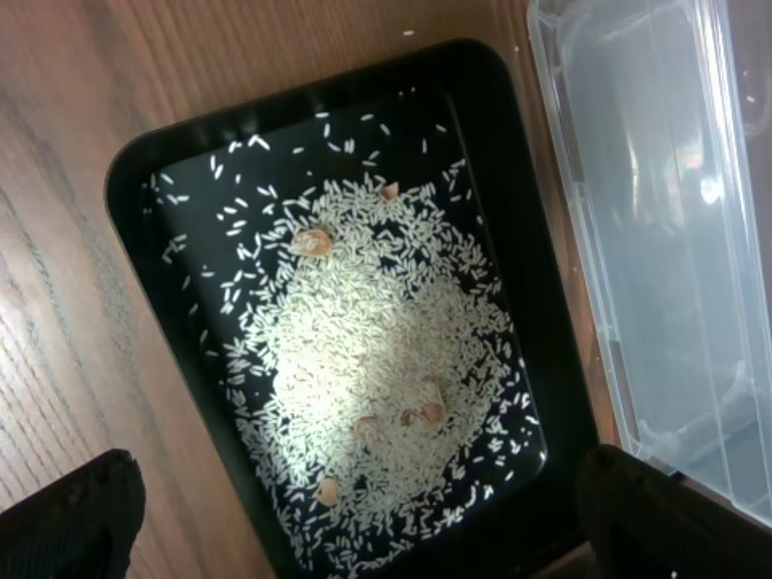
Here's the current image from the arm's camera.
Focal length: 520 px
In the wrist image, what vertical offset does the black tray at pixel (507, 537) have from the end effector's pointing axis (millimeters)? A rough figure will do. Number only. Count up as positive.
-206
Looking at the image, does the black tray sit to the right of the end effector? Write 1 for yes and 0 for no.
1
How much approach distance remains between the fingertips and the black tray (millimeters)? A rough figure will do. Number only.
151
